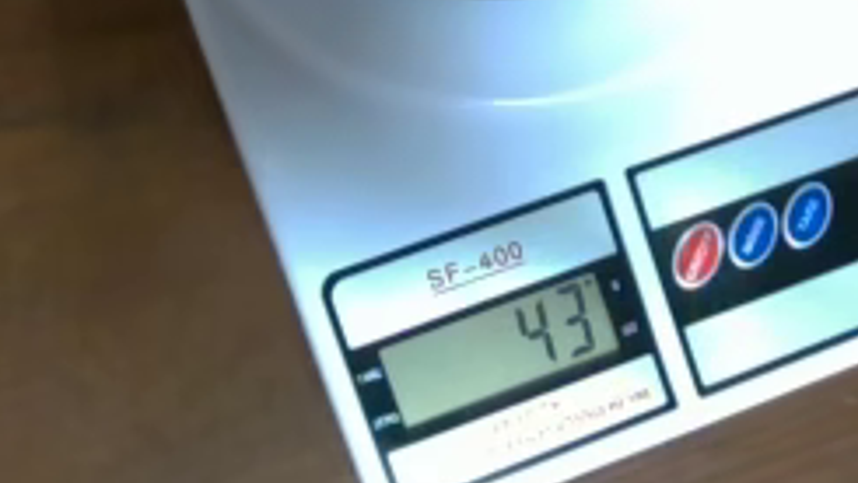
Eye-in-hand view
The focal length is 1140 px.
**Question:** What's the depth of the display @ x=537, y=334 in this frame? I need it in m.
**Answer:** 0.257

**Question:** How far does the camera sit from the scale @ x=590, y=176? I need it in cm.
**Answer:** 25.8

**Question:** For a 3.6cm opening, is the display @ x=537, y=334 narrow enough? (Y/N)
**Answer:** Y

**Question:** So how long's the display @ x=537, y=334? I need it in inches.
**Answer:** 2.0

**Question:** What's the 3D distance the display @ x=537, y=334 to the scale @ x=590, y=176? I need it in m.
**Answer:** 0.038

